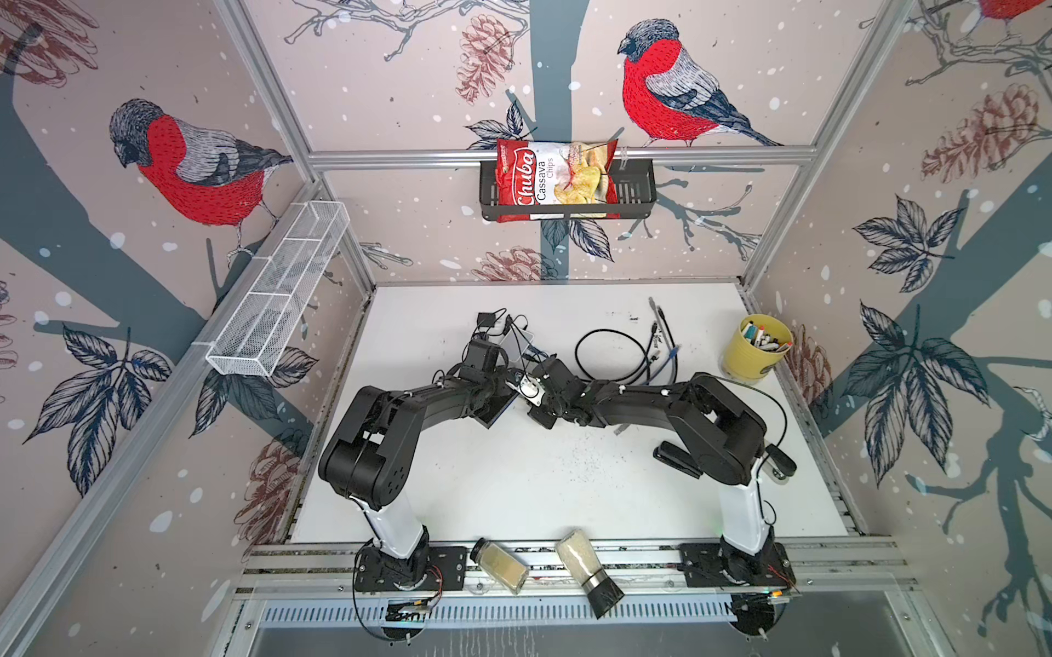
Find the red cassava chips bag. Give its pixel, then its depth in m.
(537, 180), 0.913 m
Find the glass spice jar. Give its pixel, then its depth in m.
(508, 570), 0.708 m
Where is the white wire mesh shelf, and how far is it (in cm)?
(271, 306), 77.1 cm
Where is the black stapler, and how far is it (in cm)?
(673, 455), 85.6 cm
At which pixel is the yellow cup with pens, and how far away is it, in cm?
(759, 342), 94.0 cm
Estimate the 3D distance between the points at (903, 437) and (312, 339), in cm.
129.5
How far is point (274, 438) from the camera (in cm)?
85.1
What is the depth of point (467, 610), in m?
0.705
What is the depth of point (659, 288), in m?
1.298
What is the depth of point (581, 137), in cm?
96.3
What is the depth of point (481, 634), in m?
0.680
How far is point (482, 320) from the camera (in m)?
1.117
